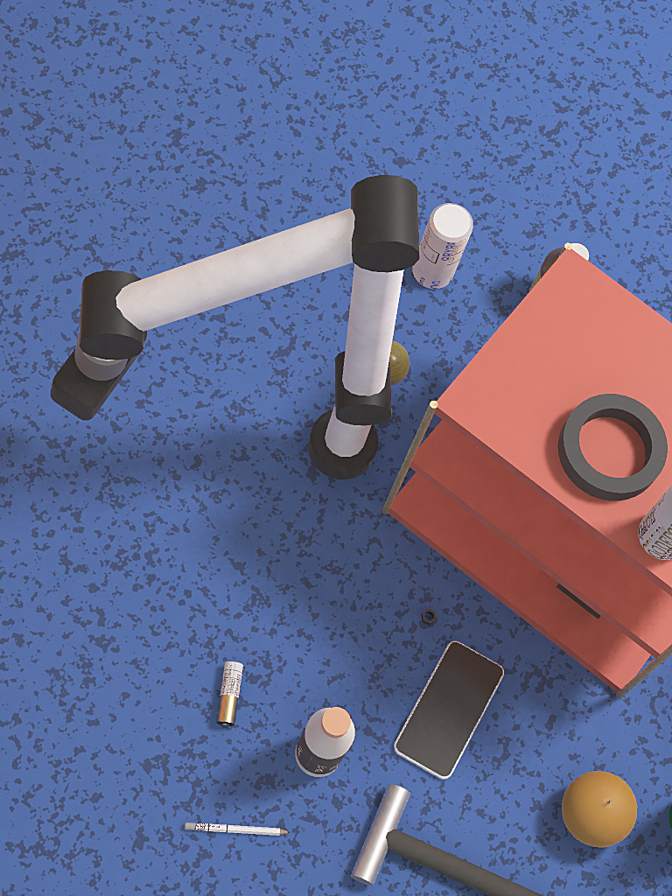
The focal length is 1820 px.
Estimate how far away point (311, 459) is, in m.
2.175
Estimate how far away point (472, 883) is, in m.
2.002
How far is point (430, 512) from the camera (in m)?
2.159
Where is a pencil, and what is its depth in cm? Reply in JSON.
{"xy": [234, 829], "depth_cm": 200.5}
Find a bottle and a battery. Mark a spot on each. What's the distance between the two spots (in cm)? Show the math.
Bottle: pixel (325, 741), depth ≈ 192.2 cm
Battery: pixel (229, 694), depth ≈ 204.5 cm
Offset in the image plane ≈ 11.3 cm
Depth offset = 204.5 - 192.2 = 12.3 cm
Straight-line distance = sqrt(offset in the image plane^2 + depth offset^2) = sqrt(11.3^2 + 12.3^2) = 16.7 cm
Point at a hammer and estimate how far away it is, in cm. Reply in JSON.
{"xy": [422, 852], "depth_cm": 200.3}
